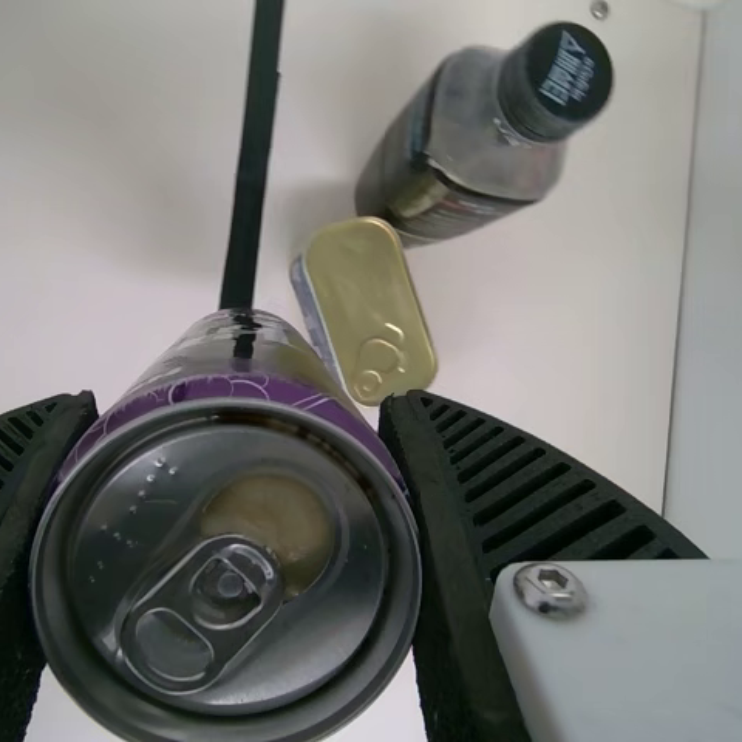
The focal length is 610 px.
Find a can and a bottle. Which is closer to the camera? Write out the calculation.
Can: at (226, 557), depth: about 8.2 cm
Bottle: at (473, 153), depth: about 25.5 cm
Compare the depths: 8.2 < 25.5
Closer to the camera: can
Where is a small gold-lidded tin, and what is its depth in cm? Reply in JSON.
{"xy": [353, 285], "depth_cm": 32.6}
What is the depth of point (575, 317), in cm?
40.8
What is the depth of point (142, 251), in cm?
35.0
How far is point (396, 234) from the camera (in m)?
0.33
